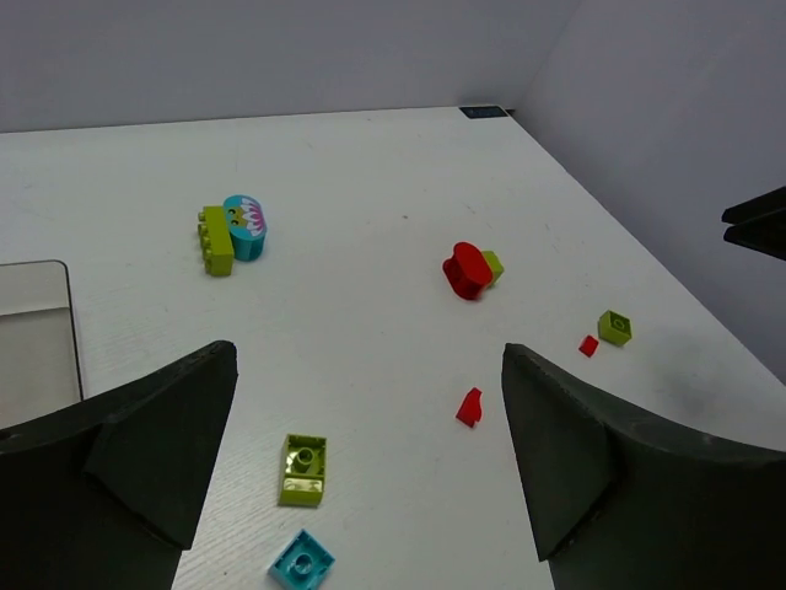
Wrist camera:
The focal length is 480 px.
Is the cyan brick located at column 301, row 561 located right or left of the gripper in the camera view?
Left
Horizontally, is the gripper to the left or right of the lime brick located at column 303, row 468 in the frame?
Right
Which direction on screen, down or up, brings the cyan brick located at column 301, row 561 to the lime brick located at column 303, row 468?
Up
